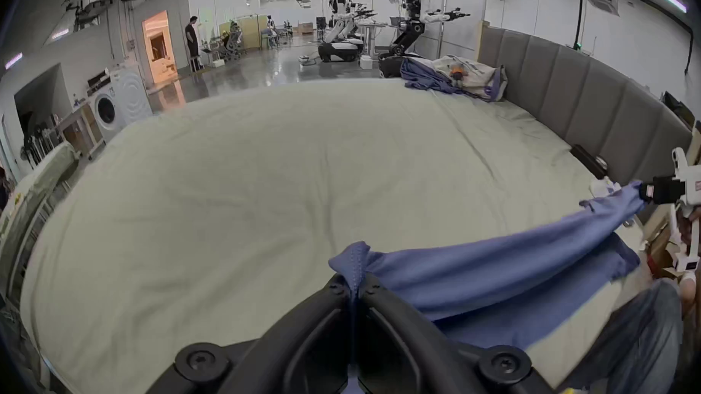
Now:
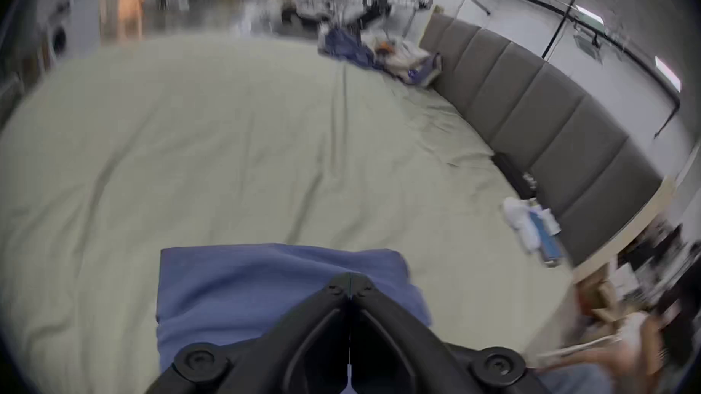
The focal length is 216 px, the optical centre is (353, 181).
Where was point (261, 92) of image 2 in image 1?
[407, 131]
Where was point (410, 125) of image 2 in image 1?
[516, 139]
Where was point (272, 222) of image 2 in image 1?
[493, 225]
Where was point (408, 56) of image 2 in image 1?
[480, 74]
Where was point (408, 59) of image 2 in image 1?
[480, 77]
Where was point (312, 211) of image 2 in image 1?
[507, 213]
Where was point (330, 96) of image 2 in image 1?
[454, 126]
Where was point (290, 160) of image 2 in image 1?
[473, 182]
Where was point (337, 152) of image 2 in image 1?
[494, 171]
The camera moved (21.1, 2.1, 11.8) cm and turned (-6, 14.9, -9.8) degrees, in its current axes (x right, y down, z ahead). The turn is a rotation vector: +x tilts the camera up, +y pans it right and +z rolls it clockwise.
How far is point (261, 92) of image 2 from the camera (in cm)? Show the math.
Match in image 1: (407, 131)
Lens distortion: too large to triangulate
Depth by eye ~ 39.9 cm
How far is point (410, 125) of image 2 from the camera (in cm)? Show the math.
Match in image 1: (516, 139)
Lens distortion: too large to triangulate
Depth by eye ~ 47.3 cm
